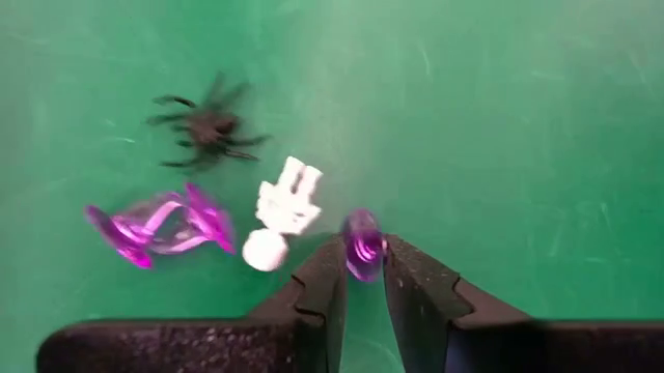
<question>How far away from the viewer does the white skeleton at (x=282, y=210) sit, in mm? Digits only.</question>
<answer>104</answer>
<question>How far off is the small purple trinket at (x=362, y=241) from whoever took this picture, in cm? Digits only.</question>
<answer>11.4</answer>
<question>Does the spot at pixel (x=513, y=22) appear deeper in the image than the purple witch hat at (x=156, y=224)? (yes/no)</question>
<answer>yes</answer>
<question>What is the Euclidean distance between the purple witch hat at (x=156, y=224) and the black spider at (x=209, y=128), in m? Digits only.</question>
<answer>0.033</answer>
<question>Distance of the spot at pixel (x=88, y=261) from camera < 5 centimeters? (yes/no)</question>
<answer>no</answer>
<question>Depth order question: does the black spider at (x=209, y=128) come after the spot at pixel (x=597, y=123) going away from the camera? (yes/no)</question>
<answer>no</answer>
